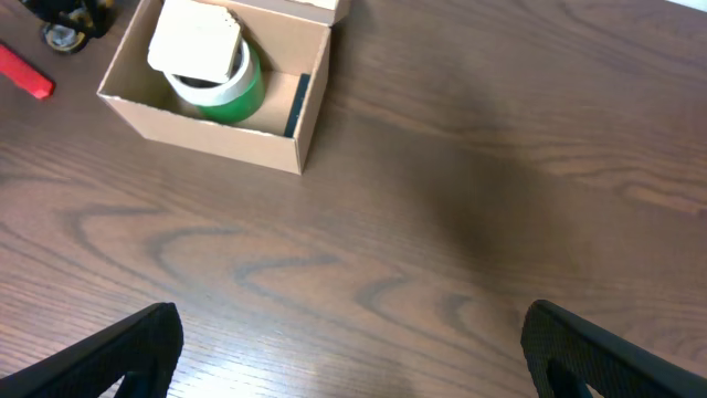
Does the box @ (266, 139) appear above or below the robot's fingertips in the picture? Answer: above
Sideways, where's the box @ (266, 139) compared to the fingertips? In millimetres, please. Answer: left 81 mm
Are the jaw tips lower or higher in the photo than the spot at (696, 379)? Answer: higher
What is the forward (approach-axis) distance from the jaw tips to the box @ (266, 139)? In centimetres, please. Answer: roughly 25.9 cm
